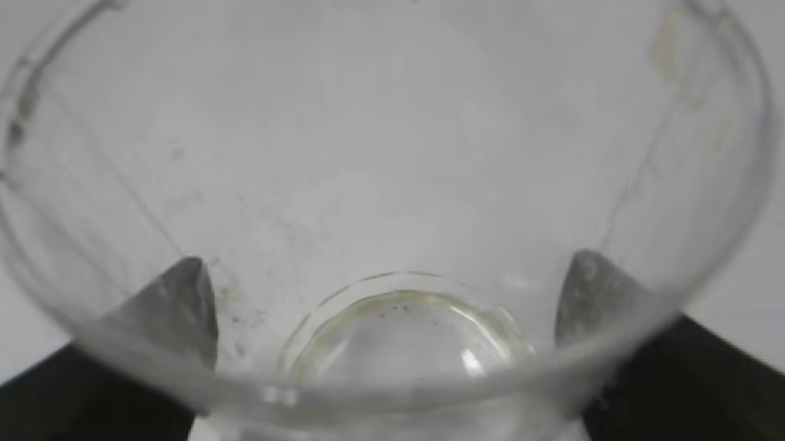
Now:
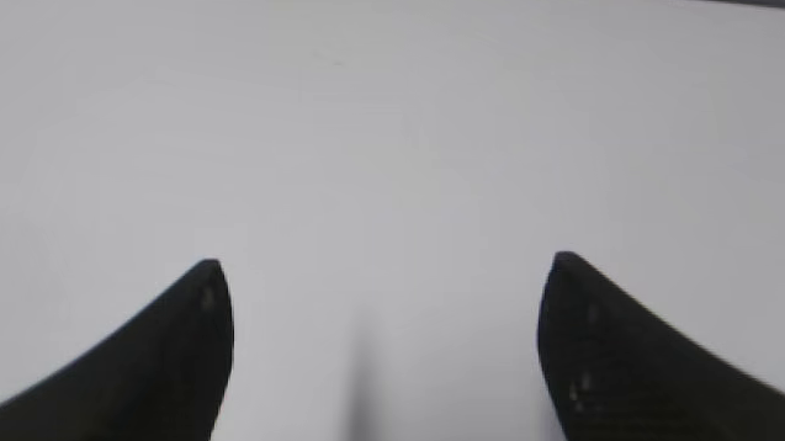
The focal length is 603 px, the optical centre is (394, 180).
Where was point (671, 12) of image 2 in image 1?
out of view
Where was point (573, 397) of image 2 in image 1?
on the gripper
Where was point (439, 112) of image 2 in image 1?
out of view
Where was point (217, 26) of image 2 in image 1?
out of view
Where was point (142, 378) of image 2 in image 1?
on the gripper
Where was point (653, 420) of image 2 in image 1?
on the gripper
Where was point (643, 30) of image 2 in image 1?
out of view
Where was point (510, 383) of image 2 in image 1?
out of view
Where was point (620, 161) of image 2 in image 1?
out of view
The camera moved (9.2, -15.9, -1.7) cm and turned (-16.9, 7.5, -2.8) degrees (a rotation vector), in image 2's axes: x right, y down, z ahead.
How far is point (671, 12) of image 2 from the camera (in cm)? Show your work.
Same point in image 1: out of view, so can't triangulate
Depth by eye ≈ 28.2 cm
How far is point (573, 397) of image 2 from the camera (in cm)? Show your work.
Same point in image 1: it moves with the camera, so can't triangulate
Depth by eye ≈ 10.6 cm
